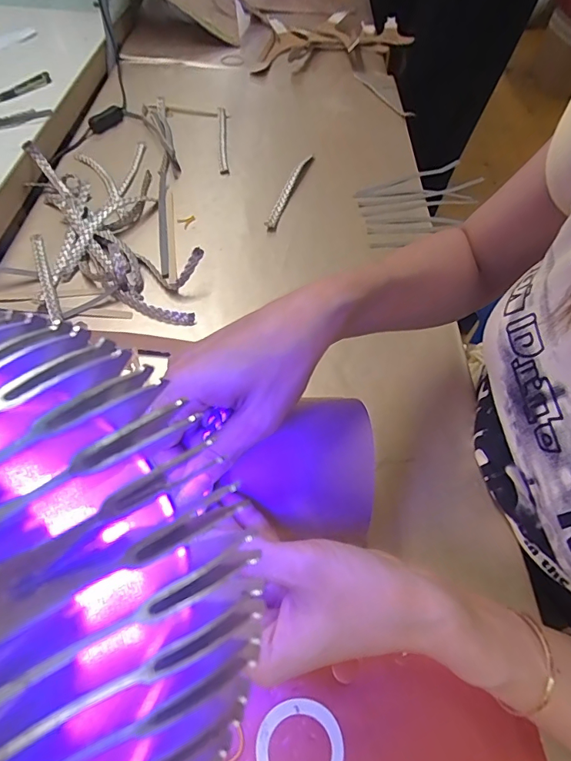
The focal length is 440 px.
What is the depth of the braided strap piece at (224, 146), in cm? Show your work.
Endpoints: (221, 107), (224, 175)
Physical span ≈ 10.6 cm
Span in pixels = sqrt((224 - 221)^2 + (175 - 107)^2) = 68 px
Depth = focal length * physical span / span in pixels = 440 * 10.6 / 68 = 68.6 cm
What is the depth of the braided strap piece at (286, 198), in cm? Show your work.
Endpoints: (309, 155), (268, 232)
Physical span ≈ 12.1 cm
Span in pixels = sqrt((309 - 268)^2 + (232 - 155)^2) = 87 px
Depth = focal length * physical span / span in pixels = 440 * 12.1 / 87 = 61.2 cm
